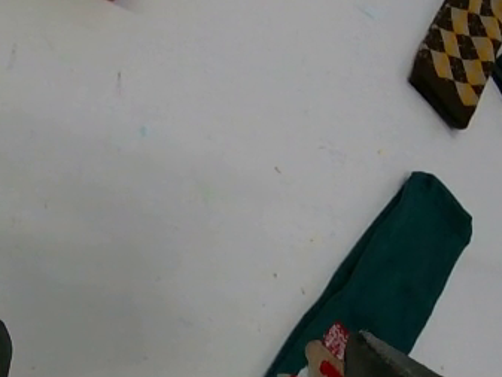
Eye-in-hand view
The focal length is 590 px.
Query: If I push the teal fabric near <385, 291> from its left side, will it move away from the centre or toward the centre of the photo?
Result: away from the centre
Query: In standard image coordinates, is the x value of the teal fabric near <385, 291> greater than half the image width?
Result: yes
